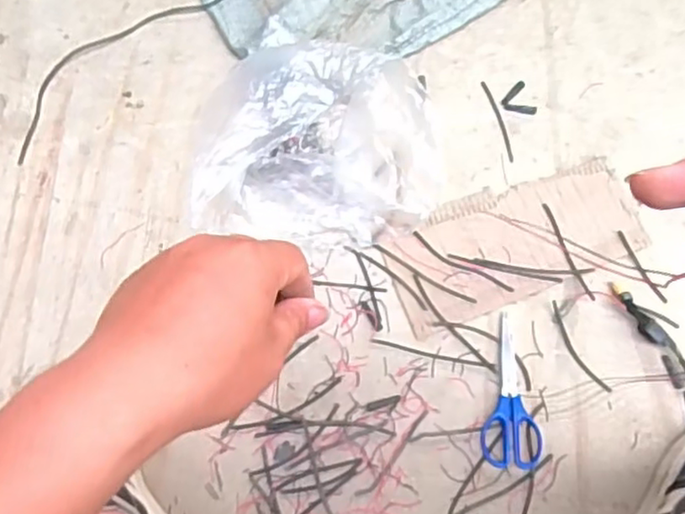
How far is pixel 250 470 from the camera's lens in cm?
70.6

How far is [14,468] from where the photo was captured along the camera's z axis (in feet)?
0.706

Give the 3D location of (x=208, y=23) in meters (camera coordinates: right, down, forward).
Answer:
(-0.176, -0.305, 0.859)

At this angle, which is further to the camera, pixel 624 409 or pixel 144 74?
pixel 144 74

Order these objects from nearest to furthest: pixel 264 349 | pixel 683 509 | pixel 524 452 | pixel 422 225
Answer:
pixel 264 349, pixel 683 509, pixel 524 452, pixel 422 225

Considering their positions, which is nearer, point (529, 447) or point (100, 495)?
point (100, 495)

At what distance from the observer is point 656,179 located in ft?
0.692

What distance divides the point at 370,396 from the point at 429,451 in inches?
3.40

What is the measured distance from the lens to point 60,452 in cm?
21.8

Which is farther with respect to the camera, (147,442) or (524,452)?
(524,452)

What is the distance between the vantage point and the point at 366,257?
76.8cm

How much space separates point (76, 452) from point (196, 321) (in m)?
0.062

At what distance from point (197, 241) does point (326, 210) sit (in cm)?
47.9

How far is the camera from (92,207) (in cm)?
79.5

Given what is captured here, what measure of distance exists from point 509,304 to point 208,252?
539 mm

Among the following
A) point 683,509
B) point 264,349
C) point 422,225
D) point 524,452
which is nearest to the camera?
point 264,349

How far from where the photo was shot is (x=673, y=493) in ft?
2.103

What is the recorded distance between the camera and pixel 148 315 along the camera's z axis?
25.6cm

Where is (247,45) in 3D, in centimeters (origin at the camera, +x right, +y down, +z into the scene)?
(-11.9, -26.6, 82.2)

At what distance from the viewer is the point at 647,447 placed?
71.1 centimetres

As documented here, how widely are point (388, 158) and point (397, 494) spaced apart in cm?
36.7

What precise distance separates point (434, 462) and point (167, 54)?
1.971 feet

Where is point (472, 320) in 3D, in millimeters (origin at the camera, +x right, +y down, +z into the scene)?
(148, 73, 746)
